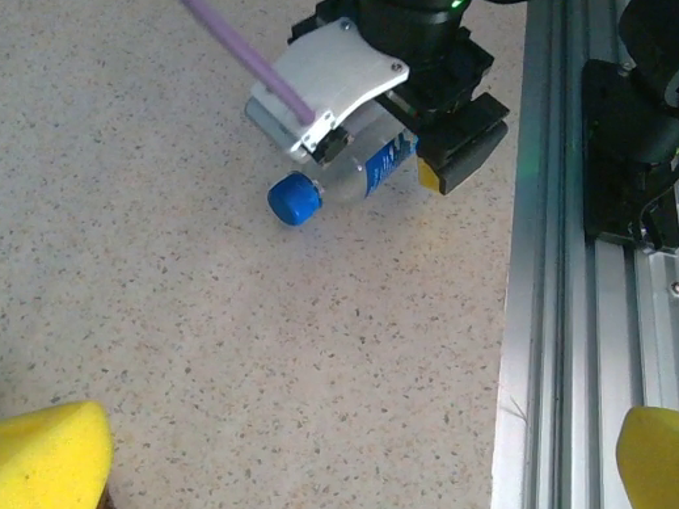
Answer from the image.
Query: Does the bottle cap near (295, 196) fit in 2.2 inches of space side to side?
Result: yes
Query: Let me know the depth of the bottle cap near (295, 196). [inches]
Result: Approximately 13 inches.
